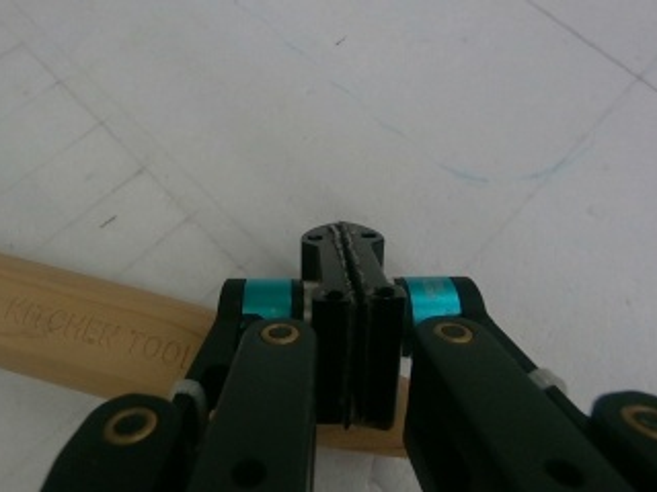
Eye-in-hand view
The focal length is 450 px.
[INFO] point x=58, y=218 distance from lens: 10.9 cm
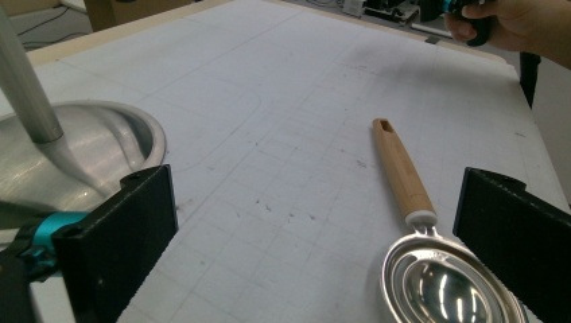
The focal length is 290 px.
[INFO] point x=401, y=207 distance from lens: 19.5 cm
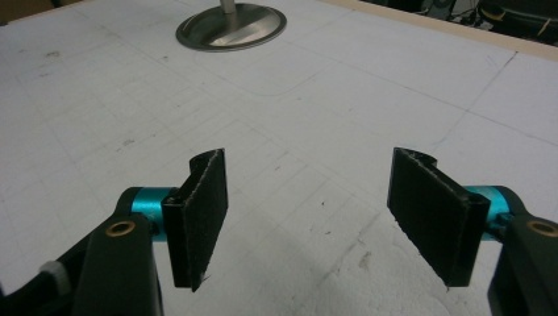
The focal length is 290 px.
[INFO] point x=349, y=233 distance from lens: 16.4 cm
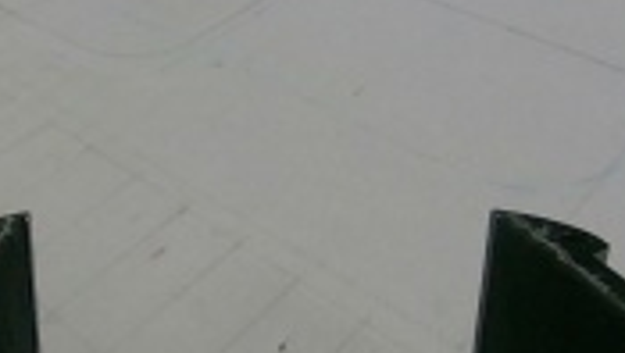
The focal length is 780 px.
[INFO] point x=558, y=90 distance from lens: 25.4 cm
